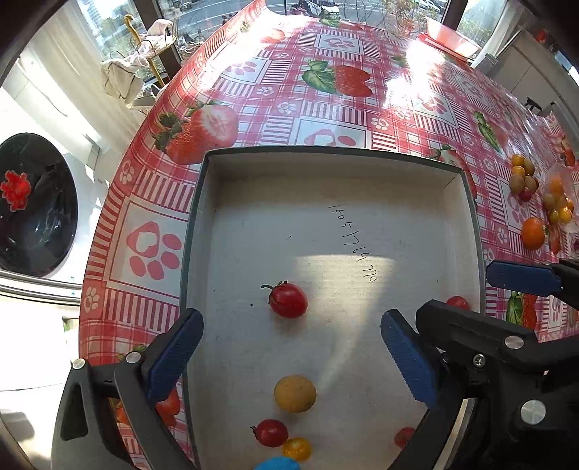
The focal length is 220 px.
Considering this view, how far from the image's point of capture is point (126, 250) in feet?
0.449

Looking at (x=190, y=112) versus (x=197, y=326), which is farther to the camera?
(x=190, y=112)

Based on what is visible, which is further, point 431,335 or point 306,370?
point 306,370

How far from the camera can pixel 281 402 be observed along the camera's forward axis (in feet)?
0.382

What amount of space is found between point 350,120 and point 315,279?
16.1 centimetres

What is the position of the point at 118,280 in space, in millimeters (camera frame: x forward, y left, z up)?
(130, 131, -26)

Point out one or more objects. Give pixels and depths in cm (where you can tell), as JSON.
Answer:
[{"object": "stem", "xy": [265, 286], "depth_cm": 15.3}, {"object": "orange", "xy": [533, 233]}, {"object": "shallow grey box", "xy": [337, 231], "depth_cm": 16.1}, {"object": "yellow tomato", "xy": [297, 449]}, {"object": "strawberry-print tablecloth", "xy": [290, 90], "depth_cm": 20.7}]

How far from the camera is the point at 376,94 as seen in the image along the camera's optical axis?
20.6 cm

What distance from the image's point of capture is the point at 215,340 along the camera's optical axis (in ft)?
0.479

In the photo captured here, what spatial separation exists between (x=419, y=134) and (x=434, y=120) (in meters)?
0.042

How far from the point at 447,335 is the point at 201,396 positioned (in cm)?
16.6

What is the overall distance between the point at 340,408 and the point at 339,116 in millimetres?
262

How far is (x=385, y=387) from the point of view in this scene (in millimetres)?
133

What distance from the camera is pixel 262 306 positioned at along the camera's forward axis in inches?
5.94

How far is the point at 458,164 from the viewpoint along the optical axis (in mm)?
182

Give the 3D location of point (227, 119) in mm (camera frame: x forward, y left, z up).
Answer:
(193, 65, 129)

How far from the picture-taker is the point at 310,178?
0.559 feet

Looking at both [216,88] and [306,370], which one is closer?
[306,370]
